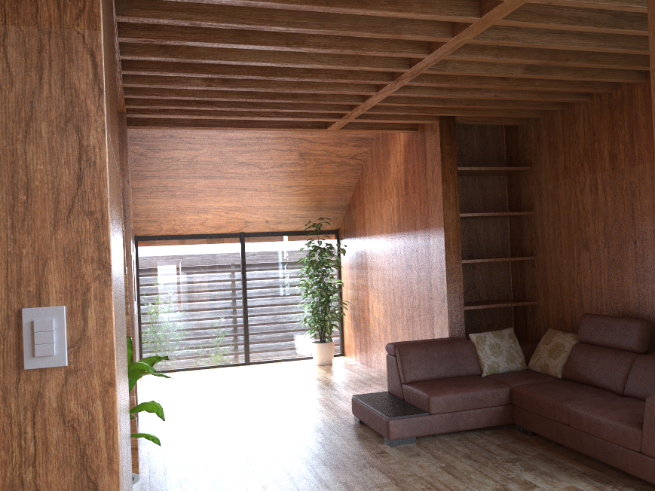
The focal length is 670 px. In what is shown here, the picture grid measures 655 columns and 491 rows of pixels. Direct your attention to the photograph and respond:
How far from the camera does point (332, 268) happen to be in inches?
323

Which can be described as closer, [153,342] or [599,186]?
[599,186]

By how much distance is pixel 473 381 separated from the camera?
4.64 meters

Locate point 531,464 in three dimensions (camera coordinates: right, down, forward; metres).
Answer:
(1.17, 1.26, 3.78)

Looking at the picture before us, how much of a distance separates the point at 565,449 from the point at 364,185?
12.7ft

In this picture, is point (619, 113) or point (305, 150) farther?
point (305, 150)

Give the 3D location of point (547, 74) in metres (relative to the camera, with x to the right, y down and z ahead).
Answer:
(1.36, -1.05, 4.05)

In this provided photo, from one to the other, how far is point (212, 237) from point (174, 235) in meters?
0.43

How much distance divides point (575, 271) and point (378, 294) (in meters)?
2.35

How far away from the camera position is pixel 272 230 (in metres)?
7.99

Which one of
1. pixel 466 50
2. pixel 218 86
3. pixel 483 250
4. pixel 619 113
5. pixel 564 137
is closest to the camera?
pixel 466 50

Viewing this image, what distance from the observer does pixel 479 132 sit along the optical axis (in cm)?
590

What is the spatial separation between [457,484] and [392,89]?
94.7 inches

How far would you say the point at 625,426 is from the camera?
341 centimetres

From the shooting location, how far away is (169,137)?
6328 millimetres

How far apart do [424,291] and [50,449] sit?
15.0ft

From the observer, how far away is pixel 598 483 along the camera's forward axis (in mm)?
3406

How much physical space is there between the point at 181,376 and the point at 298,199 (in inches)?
91.7

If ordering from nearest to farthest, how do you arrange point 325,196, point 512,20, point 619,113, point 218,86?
point 512,20, point 218,86, point 619,113, point 325,196

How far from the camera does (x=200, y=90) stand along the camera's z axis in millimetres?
4330

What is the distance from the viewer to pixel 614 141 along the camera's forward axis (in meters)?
4.56

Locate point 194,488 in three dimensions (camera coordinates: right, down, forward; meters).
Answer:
(-0.73, 1.34, 3.72)

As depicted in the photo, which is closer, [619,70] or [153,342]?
[619,70]
